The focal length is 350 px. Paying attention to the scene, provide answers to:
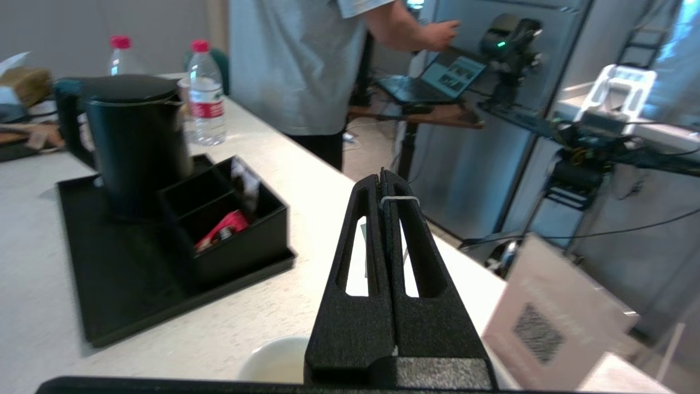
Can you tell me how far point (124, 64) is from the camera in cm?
71.2

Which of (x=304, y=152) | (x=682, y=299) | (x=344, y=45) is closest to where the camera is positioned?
(x=304, y=152)

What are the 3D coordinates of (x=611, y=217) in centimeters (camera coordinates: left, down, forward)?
(-95.0, 7.3, 130.0)

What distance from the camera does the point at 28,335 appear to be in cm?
37.0

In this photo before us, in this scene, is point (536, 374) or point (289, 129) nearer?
point (536, 374)

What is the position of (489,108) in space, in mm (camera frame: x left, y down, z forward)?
(-489, -320, 1274)

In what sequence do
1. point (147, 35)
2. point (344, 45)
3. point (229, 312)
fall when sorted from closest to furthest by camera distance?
point (229, 312)
point (344, 45)
point (147, 35)

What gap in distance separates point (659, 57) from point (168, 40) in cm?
180.0

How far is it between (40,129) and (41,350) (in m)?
0.521

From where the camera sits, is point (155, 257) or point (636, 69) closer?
point (155, 257)

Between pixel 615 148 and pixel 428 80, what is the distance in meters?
0.784

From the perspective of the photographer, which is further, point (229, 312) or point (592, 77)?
point (592, 77)

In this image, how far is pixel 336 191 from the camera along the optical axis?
2.181ft

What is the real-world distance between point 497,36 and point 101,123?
1.004m

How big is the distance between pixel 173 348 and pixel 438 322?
1.276 feet

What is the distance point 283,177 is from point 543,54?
121.7cm

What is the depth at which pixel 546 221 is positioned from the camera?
1.256 metres

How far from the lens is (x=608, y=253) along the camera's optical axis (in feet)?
4.471

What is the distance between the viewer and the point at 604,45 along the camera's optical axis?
1421 millimetres

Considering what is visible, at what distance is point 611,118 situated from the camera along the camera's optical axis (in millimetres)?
1016

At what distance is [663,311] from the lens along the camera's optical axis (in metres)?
1.322

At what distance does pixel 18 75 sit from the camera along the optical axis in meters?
0.828

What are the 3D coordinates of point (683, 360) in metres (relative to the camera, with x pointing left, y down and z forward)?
(-1.177, 0.583, 1.266)
